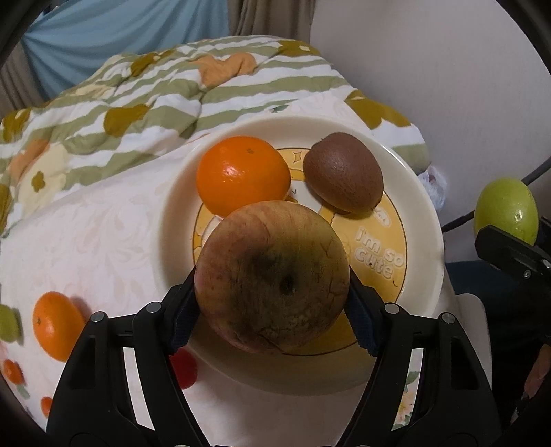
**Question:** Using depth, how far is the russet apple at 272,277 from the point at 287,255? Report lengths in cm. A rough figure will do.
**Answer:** 1 centimetre

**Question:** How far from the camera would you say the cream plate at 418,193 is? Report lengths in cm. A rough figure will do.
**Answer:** 14 centimetres

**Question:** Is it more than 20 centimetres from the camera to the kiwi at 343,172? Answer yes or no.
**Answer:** No

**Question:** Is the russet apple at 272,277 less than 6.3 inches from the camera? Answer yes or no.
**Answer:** Yes

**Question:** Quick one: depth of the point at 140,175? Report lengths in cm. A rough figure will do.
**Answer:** 17 centimetres

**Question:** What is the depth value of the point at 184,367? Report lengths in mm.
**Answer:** 89 millimetres

